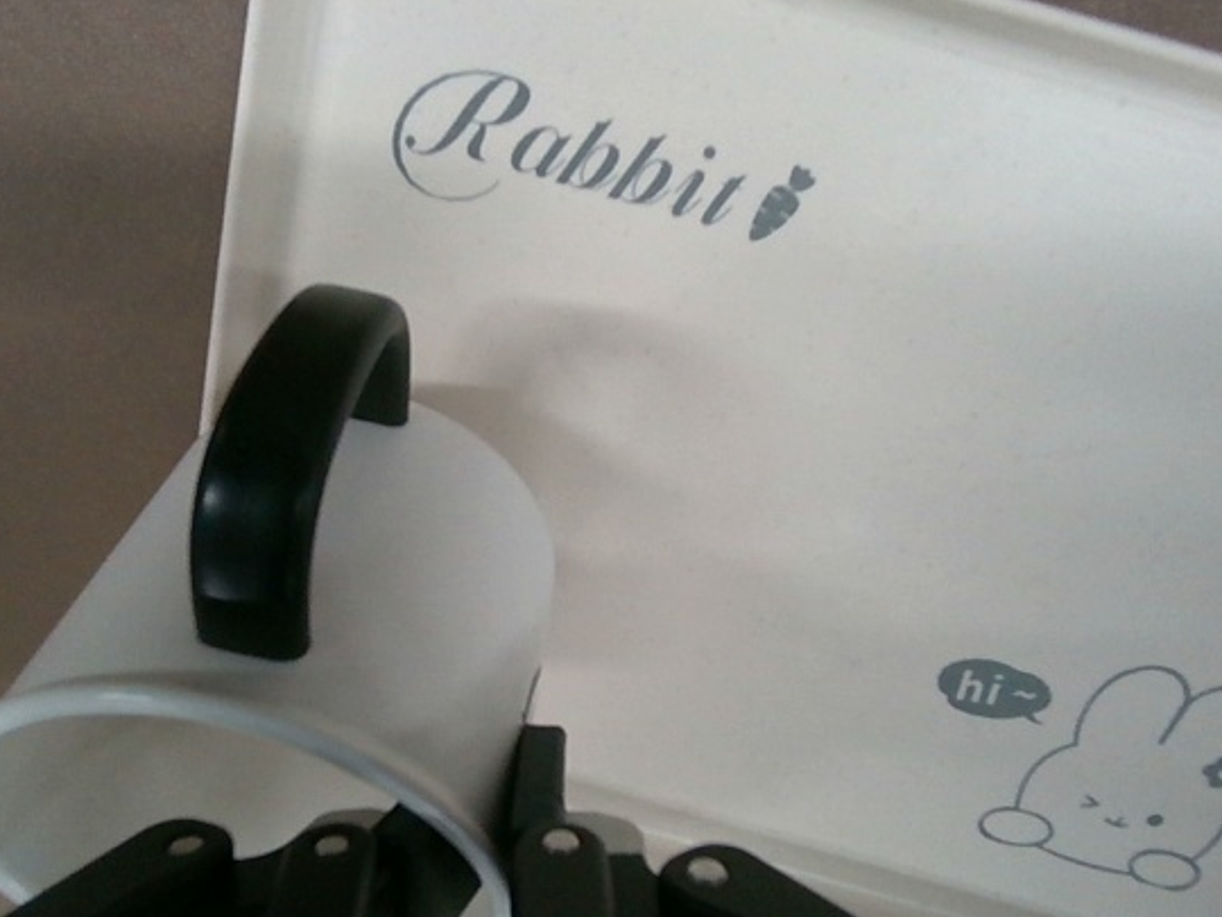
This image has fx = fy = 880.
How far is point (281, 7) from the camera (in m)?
0.17
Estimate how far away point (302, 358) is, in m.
0.12
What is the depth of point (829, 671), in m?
0.22
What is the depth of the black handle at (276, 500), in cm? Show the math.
Real size: about 5.4 cm
Edges: (213, 647), (366, 294)
Apparent size = sqrt((366 - 213)^2 + (647 - 294)^2) = 385 px
Distance = focal length * real size / apparent size = 880 * 5.4 / 385 = 12.3 cm
